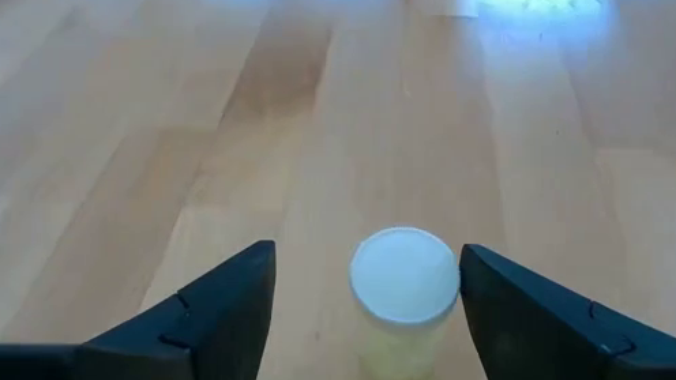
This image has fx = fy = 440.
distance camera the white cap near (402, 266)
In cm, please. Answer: 10.9 cm.
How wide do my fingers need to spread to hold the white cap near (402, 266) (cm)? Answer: Around 2.6 cm, I'd say.
